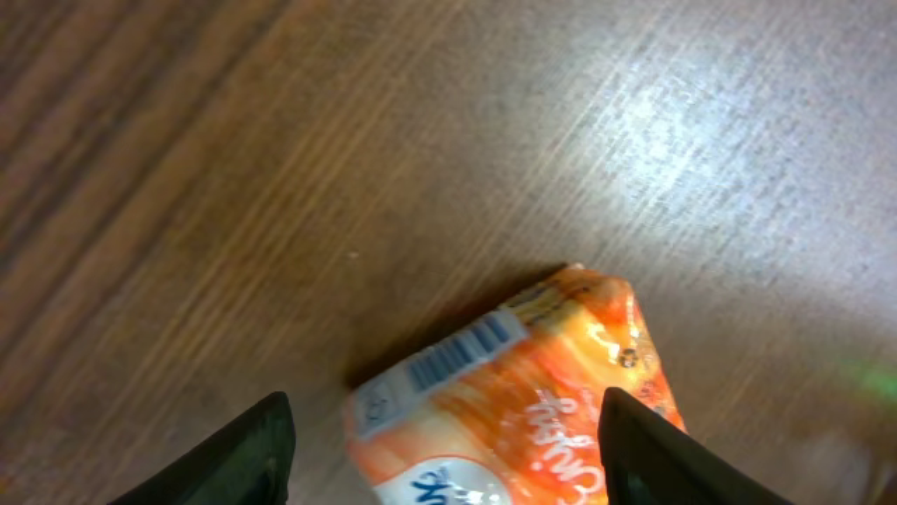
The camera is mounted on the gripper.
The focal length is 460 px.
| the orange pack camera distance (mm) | 99 |
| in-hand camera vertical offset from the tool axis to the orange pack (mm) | down: 4 |
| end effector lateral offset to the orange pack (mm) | right: 6 |
